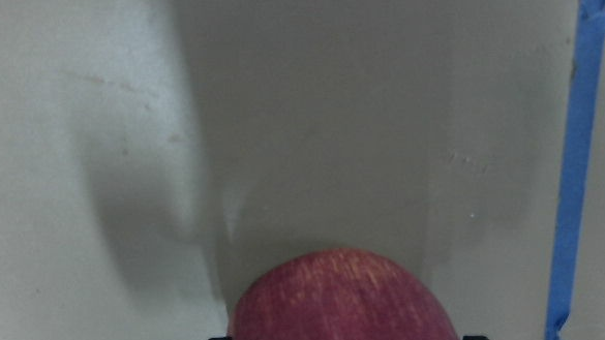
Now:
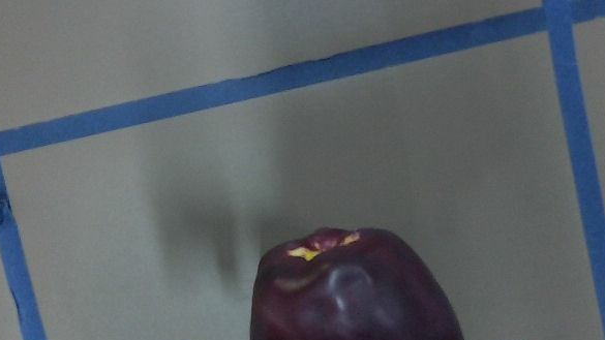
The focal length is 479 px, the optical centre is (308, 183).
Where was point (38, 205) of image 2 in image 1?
out of view
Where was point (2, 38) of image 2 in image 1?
out of view
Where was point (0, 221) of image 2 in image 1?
out of view
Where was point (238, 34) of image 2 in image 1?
out of view
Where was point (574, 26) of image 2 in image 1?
out of view
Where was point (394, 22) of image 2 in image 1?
out of view
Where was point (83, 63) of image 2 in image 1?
out of view
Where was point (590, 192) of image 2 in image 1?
out of view
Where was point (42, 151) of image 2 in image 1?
out of view
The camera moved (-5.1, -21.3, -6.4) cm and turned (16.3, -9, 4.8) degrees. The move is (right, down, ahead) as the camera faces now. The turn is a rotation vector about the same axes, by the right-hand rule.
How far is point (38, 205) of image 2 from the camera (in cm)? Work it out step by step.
In image 1: out of view, so can't triangulate
Estimated depth: about 19.3 cm
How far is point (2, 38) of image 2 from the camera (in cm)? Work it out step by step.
In image 1: out of view, so can't triangulate
Estimated depth: about 18.8 cm
